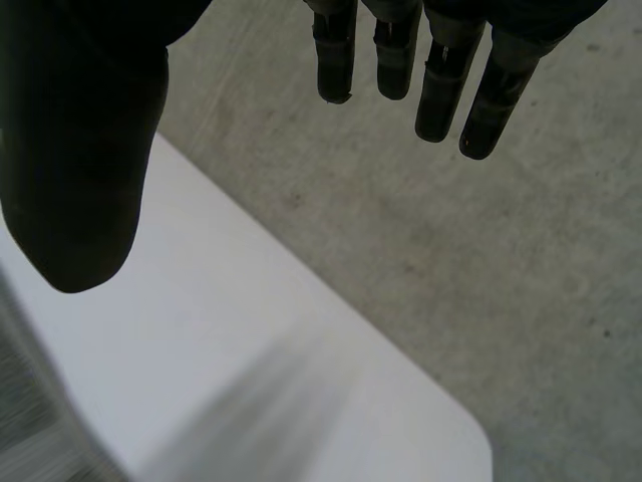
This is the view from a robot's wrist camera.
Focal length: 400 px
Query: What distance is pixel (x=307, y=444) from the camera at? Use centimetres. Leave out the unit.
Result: 37.0
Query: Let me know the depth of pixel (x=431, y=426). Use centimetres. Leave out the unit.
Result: 49.9
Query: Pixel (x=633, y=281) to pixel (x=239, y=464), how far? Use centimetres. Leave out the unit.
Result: 48.0
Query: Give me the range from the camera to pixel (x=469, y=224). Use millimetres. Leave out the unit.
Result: 524
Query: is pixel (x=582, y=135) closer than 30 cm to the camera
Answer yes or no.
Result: no
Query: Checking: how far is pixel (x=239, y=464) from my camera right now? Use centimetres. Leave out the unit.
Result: 32.3
